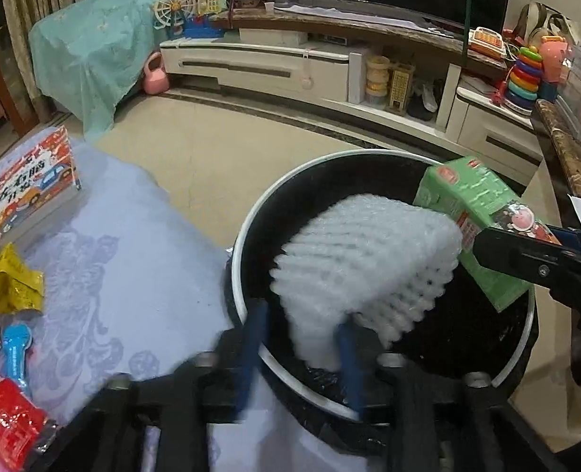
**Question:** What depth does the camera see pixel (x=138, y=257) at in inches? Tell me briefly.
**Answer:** Somewhere near 7.8 in.

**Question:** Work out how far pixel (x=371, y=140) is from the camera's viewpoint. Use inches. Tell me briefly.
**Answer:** Close to 41.7 in.

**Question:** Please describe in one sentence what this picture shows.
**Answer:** A gripper is positioned over a round black container holding a blurred white ribbed item and a green box, beside a light blue surface with colourful items on it, in a furnished room.

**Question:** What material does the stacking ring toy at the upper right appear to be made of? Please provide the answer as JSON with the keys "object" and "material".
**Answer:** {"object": "stacking ring toy", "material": "plastic"}

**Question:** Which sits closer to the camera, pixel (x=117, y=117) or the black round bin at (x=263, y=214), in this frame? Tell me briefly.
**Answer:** The black round bin at (x=263, y=214), it seems.

